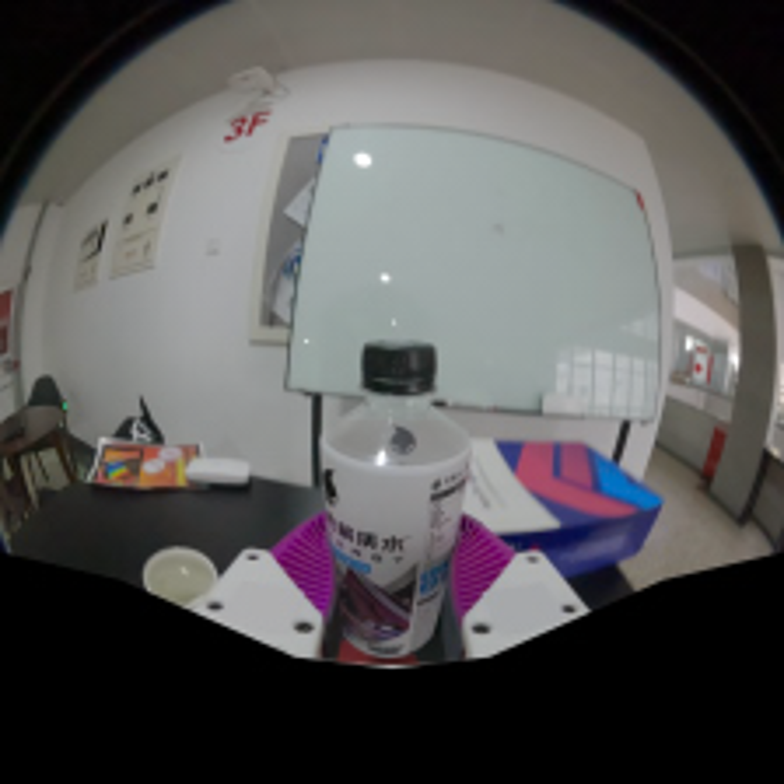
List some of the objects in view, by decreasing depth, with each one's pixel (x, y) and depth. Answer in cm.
- white paper sheet: [299, 211]; 108.6 cm
- bulletin board: [295, 162]; 103.7 cm
- white plastic object: [558, 404]; 77.0 cm
- glass whiteboard: [530, 274]; 75.0 cm
- white plastic object: [201, 470]; 47.5 cm
- blue red box: [603, 516]; 31.3 cm
- white paper cup: [176, 575]; 20.1 cm

